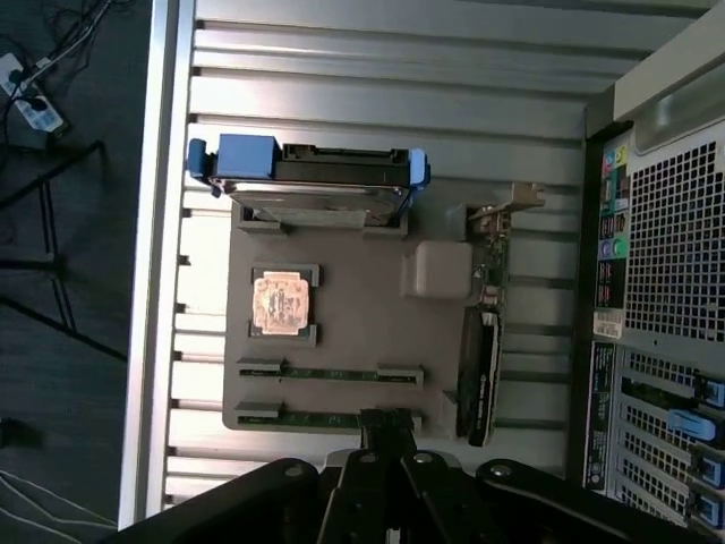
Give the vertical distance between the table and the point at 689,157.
Around 10.8 cm.
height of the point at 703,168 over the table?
Around 12.2 cm.
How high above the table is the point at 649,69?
Around 9.5 cm.
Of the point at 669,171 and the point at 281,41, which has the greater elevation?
The point at 669,171.
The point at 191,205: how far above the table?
Around 0.0 cm.
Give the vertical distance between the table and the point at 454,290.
Around 14.4 cm.
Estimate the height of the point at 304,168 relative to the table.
Around 15.4 cm.
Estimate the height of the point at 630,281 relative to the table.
Around 5.9 cm.
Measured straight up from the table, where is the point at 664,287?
Around 9.6 cm.
